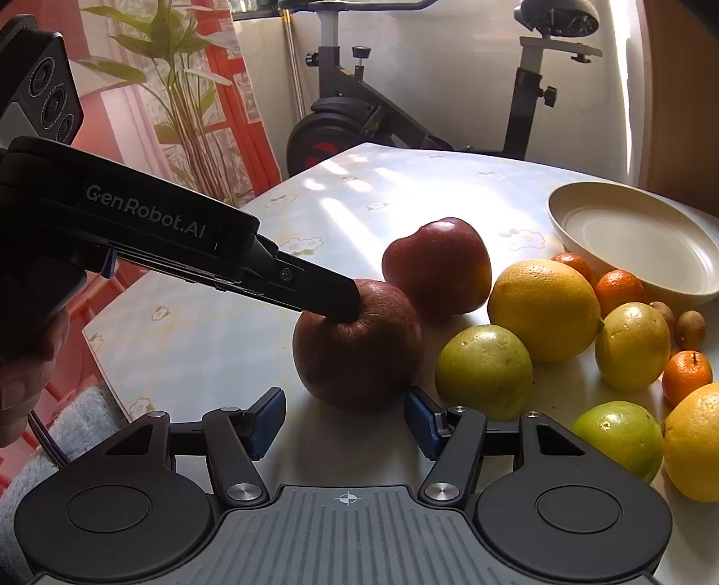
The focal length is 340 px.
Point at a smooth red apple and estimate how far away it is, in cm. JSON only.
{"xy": [438, 265], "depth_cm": 17.8}
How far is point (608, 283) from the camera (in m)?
0.165
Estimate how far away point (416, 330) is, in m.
0.143
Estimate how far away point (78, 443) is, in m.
0.196
